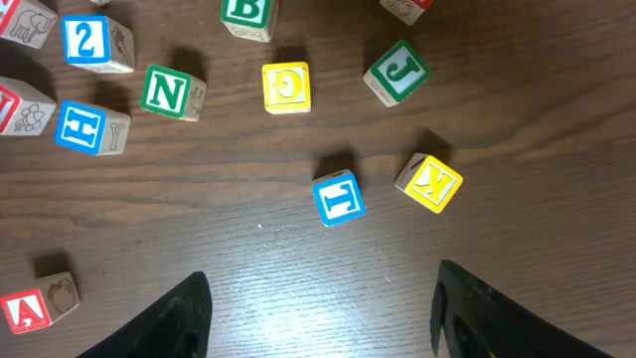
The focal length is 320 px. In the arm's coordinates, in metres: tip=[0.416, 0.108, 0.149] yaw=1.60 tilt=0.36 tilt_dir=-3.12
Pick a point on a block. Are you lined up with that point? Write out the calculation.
Block: at (398, 74)
Spot straight below the gripper: (315, 209)
Offset right in the picture ~ 0.054 m
Offset up in the picture ~ 0.094 m
Picture right, in the arm's axes = (cos(yaw), sin(yaw)) = (cos(1.60), sin(1.60)) = (-0.029, 1.000)
Picture up, in the arm's axes = (-sin(yaw), cos(yaw)) = (-1.000, -0.029)
Move = offset right * picture right + offset up * picture up = 0.054 * (-0.029, 1.000) + 0.094 * (-1.000, -0.029) = (-0.096, 0.051) m
Target = tip + move = (0.416, 0.108) + (-0.096, 0.051) = (0.320, 0.159) m
Length of the move = sqrt((-0.096)**2 + 0.051**2) = 0.109 m
Lined up (within 0.02 m)? 0.109 >= 0.02, so no
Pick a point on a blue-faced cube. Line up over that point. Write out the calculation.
Blue-faced cube: at (336, 189)
Spot straight below the gripper: (315, 209)
Offset right in the picture ~ 0.014 m
Offset up in the picture ~ 0.019 m
Picture right, in the arm's axes = (cos(yaw), sin(yaw)) = (cos(1.60), sin(1.60)) = (-0.029, 1.000)
Picture up, in the arm's axes = (-sin(yaw), cos(yaw)) = (-1.000, -0.029)
Move = offset right * picture right + offset up * picture up = 0.014 * (-0.029, 1.000) + 0.019 * (-1.000, -0.029) = (-0.019, 0.013) m
Target = tip + move = (0.416, 0.108) + (-0.019, 0.013) = (0.397, 0.121) m
Length of the move = sqrt((-0.019)**2 + 0.013**2) = 0.023 m
Lined up before the move (within 0.02 m)? 0.023 >= 0.02, so no
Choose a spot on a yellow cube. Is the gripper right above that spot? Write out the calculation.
Yellow cube: at (285, 76)
Spot straight below the gripper: (315, 209)
Offset right in the picture ~ -0.020 m
Offset up in the picture ~ 0.093 m
Picture right, in the arm's axes = (cos(yaw), sin(yaw)) = (cos(1.60), sin(1.60)) = (-0.029, 1.000)
Picture up, in the arm's axes = (-sin(yaw), cos(yaw)) = (-1.000, -0.029)
Move = offset right * picture right + offset up * picture up = -0.020 * (-0.029, 1.000) + 0.093 * (-1.000, -0.029) = (-0.092, -0.023) m
Target = tip + move = (0.416, 0.108) + (-0.092, -0.023) = (0.324, 0.085) m
Length of the move = sqrt((-0.092)**2 + (-0.023)**2) = 0.095 m
Lined up (within 0.02 m)? 0.095 >= 0.02, so no
